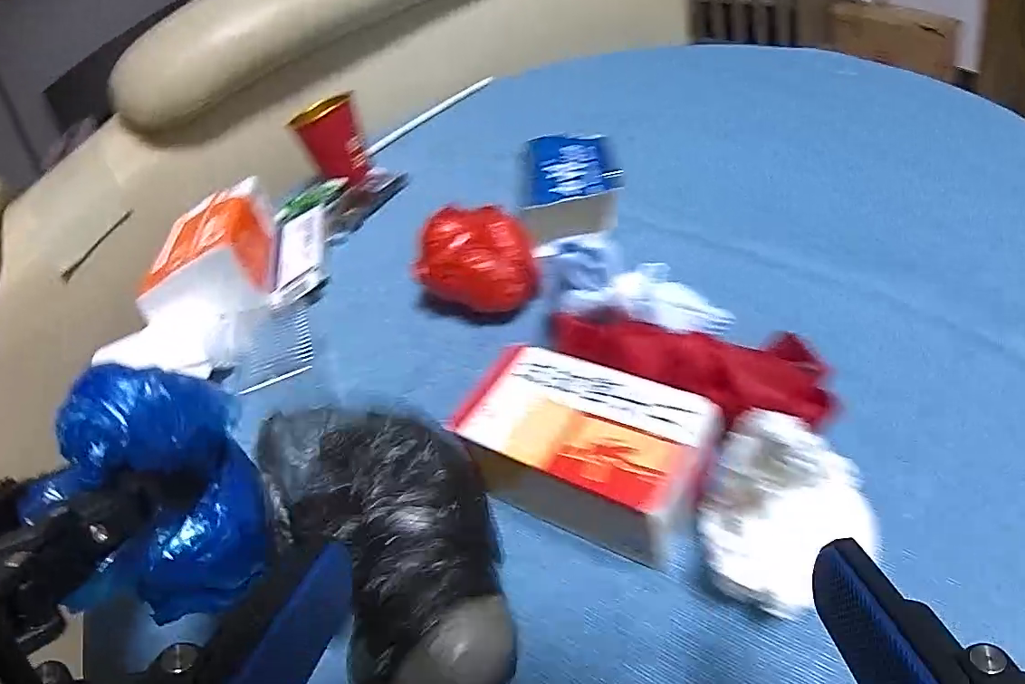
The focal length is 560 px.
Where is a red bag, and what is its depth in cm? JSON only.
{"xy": [474, 257], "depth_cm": 28.2}
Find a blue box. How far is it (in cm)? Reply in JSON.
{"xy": [569, 171], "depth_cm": 32.6}
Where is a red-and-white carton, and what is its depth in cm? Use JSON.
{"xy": [589, 451], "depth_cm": 17.6}
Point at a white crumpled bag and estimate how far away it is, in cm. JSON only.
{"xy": [778, 515], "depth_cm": 16.0}
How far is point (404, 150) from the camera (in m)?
0.527
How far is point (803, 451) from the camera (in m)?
0.148
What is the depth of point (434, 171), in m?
0.466
